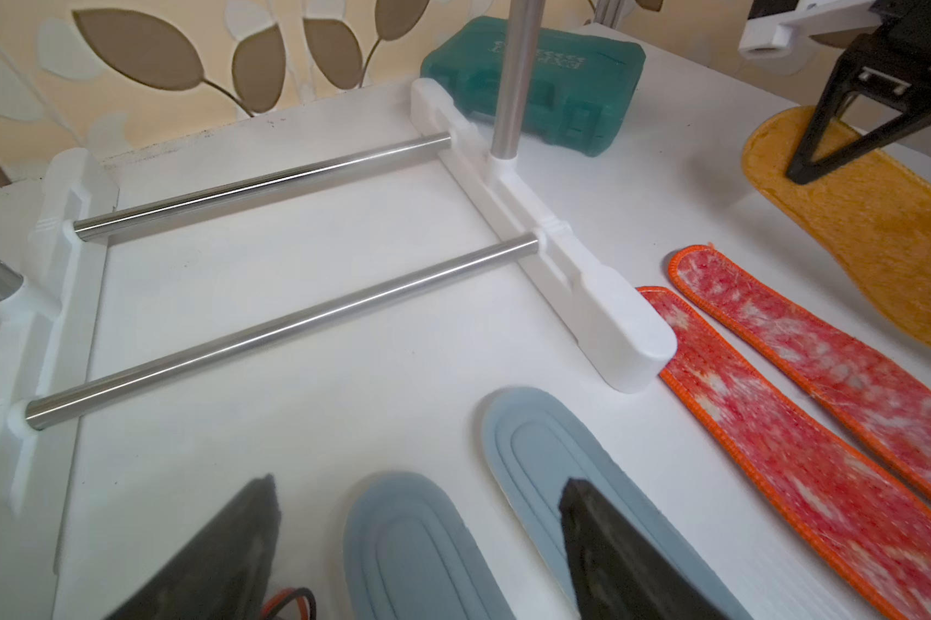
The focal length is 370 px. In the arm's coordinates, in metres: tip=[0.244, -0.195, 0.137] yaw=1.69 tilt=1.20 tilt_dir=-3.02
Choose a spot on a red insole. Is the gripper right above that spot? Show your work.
Red insole: pixel (810, 475)
Going straight down, the gripper lands at: (420, 567)
Offset right in the picture ≈ 0.228 m
Offset up in the picture ≈ 0.040 m
Picture right, in the arm's axes = (cos(yaw), sin(yaw)) = (cos(1.69), sin(1.69)) = (-0.119, 0.993)
Picture up, in the arm's axes = (-sin(yaw), cos(yaw)) = (-0.993, -0.119)
Move = offset right × picture right + offset up × picture up = 0.228 × (-0.119, 0.993) + 0.040 × (-0.993, -0.119) = (-0.067, 0.222) m
New position = tip + move = (0.244, -0.195) + (-0.067, 0.222) = (0.177, 0.027) m
Distance to move = √((-0.067)² + 0.222²) = 0.232 m
Lined up (within 0.02 m)? 0.232 ≥ 0.02, so no
